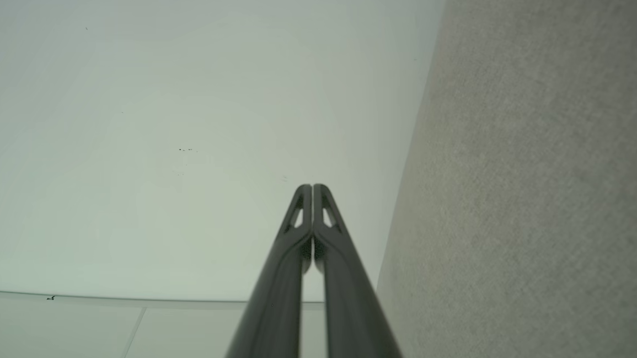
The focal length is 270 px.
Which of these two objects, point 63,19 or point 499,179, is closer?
point 499,179

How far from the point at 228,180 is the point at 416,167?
1.723 ft

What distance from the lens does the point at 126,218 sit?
0.818 meters

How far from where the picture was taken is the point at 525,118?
0.179 meters

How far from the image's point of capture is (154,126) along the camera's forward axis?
0.641m

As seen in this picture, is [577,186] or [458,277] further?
[458,277]

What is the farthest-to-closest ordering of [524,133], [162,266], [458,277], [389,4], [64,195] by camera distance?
[162,266], [64,195], [389,4], [458,277], [524,133]

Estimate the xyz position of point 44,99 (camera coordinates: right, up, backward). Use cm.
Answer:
(-66.0, 19.3, -59.6)

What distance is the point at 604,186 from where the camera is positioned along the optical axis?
0.431 ft

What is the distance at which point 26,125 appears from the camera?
63.1 centimetres

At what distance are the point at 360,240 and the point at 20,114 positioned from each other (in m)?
0.980

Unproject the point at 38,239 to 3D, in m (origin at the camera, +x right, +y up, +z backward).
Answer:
(-0.905, -0.197, -0.799)

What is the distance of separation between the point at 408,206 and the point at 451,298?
0.159 meters

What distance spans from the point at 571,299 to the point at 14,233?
50.46 inches

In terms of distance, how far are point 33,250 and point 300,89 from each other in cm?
102.7

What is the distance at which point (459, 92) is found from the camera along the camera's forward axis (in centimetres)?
26.1

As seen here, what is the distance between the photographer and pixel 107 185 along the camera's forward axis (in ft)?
2.443

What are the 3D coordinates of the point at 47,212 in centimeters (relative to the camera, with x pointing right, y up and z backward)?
(-85.4, -10.7, -78.6)

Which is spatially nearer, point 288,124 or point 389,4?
point 389,4

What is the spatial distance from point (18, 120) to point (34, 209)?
298 mm

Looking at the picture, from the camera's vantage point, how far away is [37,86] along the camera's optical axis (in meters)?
0.578

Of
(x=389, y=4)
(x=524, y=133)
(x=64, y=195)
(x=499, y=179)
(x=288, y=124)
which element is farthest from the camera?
(x=64, y=195)

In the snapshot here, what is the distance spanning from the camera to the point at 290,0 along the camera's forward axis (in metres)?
0.490
